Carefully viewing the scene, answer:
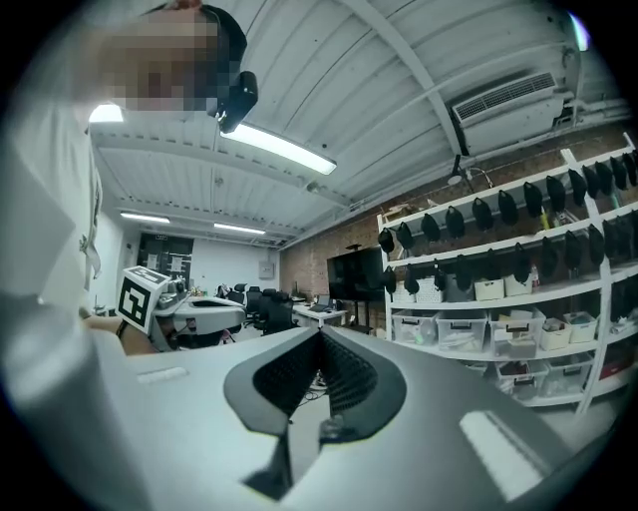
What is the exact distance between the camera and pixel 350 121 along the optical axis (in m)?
1.249

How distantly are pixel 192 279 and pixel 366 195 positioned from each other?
5.426 m

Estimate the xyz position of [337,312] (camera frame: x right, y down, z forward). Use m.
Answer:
(0.287, 1.004, 2.473)

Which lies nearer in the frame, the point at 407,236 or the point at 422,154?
the point at 407,236

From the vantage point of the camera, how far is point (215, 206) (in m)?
2.839

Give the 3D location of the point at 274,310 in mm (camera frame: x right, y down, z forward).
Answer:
(-885, 1091, 2732)

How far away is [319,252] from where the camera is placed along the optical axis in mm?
3576

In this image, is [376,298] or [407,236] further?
[376,298]

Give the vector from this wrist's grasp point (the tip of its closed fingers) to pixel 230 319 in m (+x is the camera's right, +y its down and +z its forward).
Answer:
(-0.116, 0.037, 0.072)

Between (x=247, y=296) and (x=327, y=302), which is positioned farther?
(x=247, y=296)

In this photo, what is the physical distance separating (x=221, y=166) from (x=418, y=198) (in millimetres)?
2614

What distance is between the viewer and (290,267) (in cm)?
481.3

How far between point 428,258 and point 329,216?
8.730 feet

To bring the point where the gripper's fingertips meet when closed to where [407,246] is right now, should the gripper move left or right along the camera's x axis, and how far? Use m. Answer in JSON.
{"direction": "right", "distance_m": 0.823}

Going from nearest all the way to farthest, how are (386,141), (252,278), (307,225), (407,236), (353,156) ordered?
(407,236) → (386,141) → (353,156) → (307,225) → (252,278)

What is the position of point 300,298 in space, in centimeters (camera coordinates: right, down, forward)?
(-50.6, 112.7, 369.0)

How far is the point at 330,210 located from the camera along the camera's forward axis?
3316mm

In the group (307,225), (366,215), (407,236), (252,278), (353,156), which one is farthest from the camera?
(252,278)

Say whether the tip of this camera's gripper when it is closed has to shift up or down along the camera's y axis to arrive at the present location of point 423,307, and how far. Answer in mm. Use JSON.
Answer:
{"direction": "down", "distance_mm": 417}

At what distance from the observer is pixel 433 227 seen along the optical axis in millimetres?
1076

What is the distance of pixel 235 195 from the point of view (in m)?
2.550

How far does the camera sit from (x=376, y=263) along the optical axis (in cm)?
179.5

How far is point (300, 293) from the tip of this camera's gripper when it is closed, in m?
4.193

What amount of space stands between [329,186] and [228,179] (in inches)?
66.22

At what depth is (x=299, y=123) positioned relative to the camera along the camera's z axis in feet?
4.177

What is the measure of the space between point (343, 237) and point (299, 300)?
6.296 feet

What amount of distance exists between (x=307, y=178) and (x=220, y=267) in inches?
163.51
